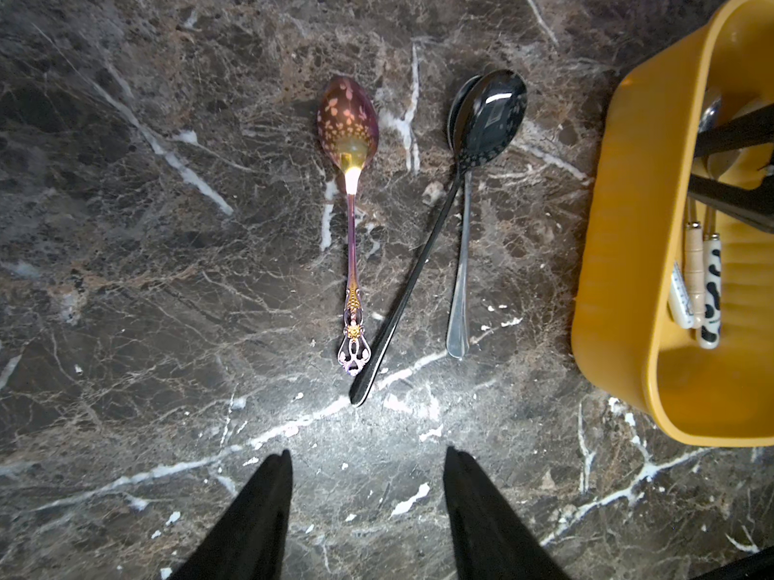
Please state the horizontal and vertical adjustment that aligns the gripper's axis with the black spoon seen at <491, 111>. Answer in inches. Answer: 2.9 inches right, then 3.4 inches up
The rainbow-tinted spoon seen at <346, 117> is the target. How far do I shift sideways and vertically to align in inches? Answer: 0.3 inches left, then 3.3 inches up
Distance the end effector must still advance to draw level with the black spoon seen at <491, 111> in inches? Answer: 5.8 inches
